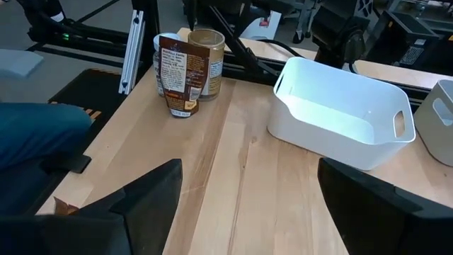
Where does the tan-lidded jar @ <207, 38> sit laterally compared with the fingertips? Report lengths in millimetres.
45 millimetres left
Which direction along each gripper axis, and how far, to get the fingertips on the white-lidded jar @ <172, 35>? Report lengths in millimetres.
96 millimetres left, 67 millimetres up, 283 millimetres forward
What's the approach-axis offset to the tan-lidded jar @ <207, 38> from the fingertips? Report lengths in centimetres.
30.2 centimetres
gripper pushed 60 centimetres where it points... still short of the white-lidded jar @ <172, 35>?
No
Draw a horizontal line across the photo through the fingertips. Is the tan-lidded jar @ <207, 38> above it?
Yes
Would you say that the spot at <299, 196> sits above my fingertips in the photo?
No
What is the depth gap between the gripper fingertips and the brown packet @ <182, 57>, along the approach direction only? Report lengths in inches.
10.0 inches
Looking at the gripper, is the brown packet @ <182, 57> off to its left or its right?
Left
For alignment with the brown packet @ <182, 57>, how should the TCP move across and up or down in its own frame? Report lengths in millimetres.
76 millimetres left, 37 millimetres up
